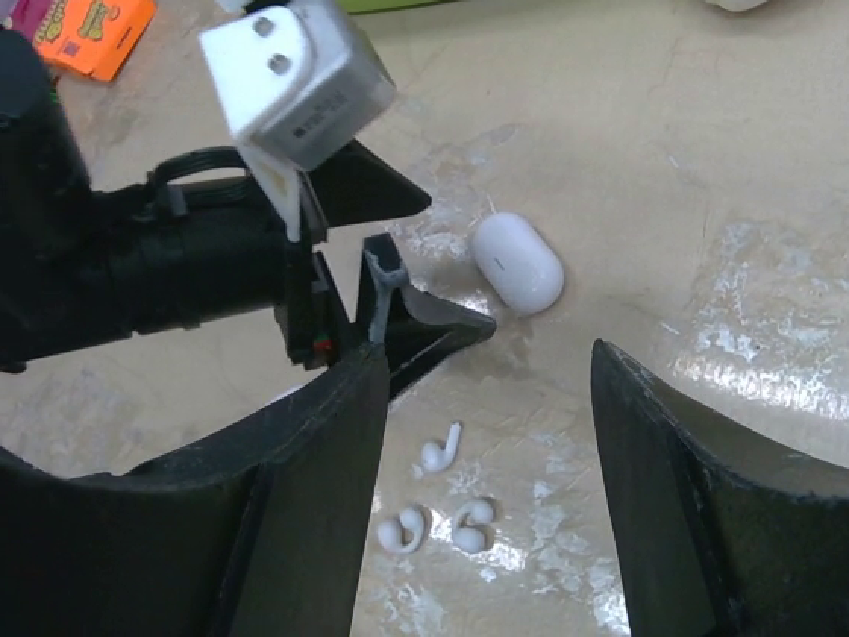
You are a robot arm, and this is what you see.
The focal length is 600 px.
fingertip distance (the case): 19.3 cm
